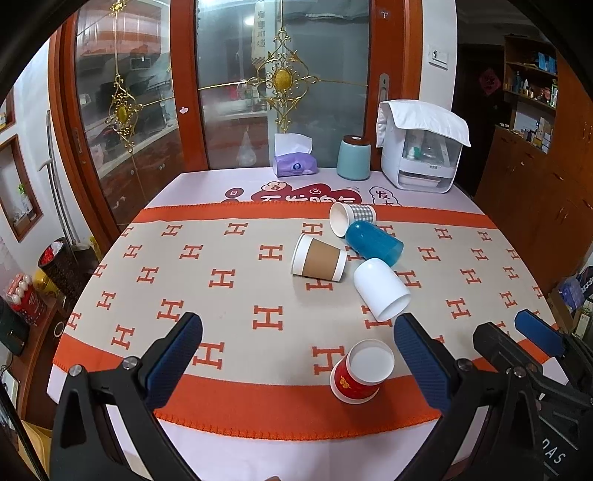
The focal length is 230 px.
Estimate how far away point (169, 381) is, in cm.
6.9
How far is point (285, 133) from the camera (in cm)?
68.5
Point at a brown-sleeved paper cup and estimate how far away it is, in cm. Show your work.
Pixel: (318, 259)
Opposite edges: (293, 253), (345, 264)
Size in pixels = √((345 − 293)² + (264 − 253)²) = 53 px
Actual size ≈ 8.4 cm
Distance from the camera = focal length × actual size ÷ size in pixels = 230 × 8.4 ÷ 53 = 36.5 cm
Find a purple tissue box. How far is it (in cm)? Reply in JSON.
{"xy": [299, 162], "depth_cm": 70.2}
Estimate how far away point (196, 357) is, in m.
0.283
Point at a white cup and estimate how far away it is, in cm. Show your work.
Pixel: (377, 284)
Opposite edges: (363, 300), (398, 276)
Size in pixels = √((398 − 363)² + (300 − 276)²) = 42 px
Actual size ≈ 6.4 cm
Distance from the camera = focal length × actual size ÷ size in pixels = 230 × 6.4 ÷ 42 = 35.0 cm
